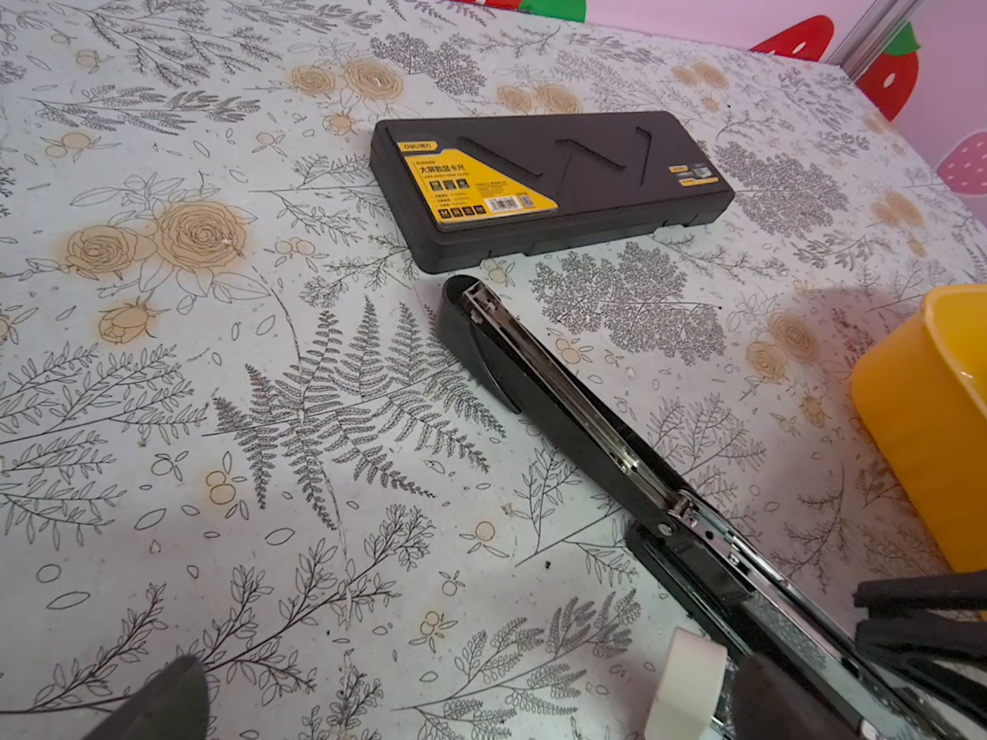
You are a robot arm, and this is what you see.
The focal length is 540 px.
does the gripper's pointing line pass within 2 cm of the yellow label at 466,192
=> no
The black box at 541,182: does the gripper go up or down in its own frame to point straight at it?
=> up
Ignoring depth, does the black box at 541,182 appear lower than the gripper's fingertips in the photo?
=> no
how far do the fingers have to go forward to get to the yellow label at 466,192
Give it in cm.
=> 24.5 cm
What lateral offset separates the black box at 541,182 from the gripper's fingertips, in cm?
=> right 4.4 cm
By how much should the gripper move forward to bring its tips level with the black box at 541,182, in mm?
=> 275 mm
